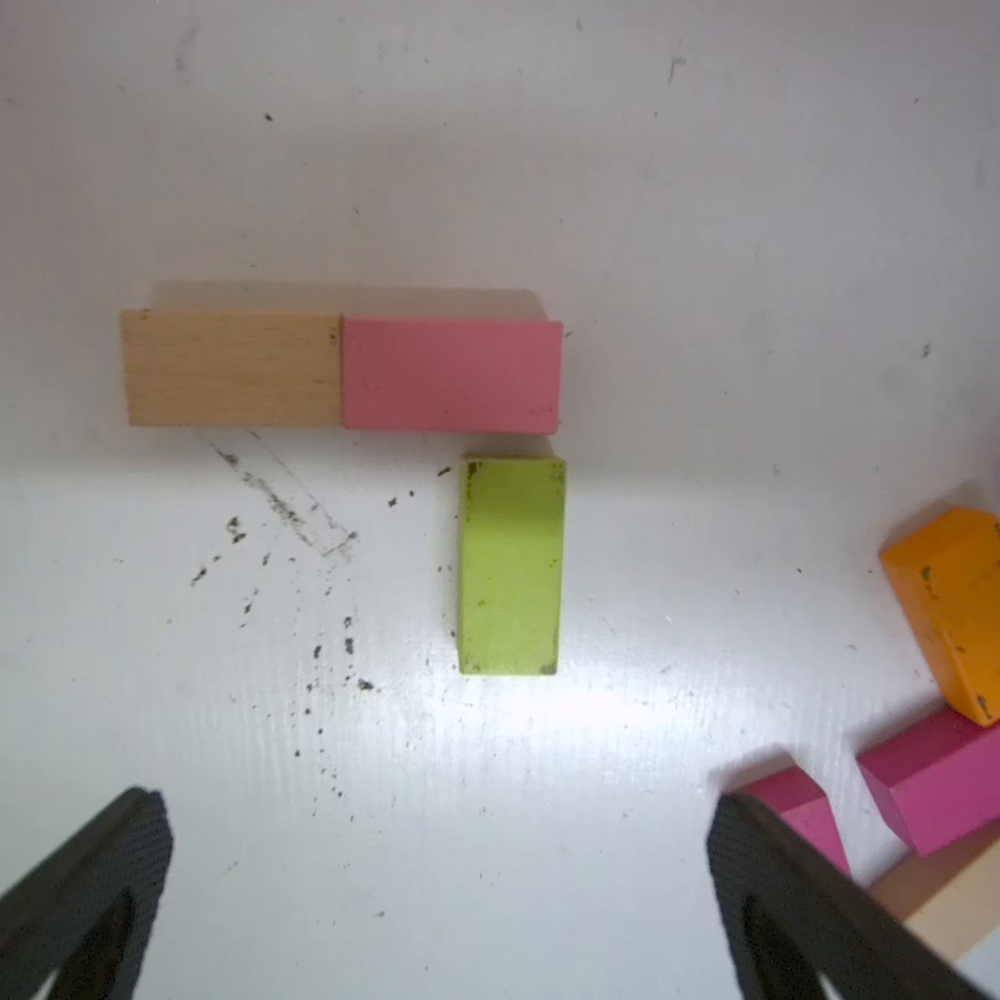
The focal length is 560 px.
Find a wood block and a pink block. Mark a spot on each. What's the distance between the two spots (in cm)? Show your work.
Wood block: pixel (217, 368), depth ≈ 15.1 cm
Pink block: pixel (469, 375), depth ≈ 15.1 cm
Difference in the image plane ≈ 6.8 cm
Depth difference = 15.1 - 15.1 = 0.0 cm
Total distance = √(difference in the image plane² + depth difference²) = √(6.8² + 0.0²) = 6.8 cm
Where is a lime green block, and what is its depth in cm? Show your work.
Position in the image: (513, 491)
Edge pixels: (508, 674), (514, 459)
Size in pixels = √((514 - 508)² + (674 - 459)²) = 215 px
True size ≈ 5.9 cm
Distance from the camera = focal length × true size / size in pixels = 560 × 5.9 / 215 = 15.4 cm
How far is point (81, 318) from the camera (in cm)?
16.2
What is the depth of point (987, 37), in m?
0.152
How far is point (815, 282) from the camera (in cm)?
16.1
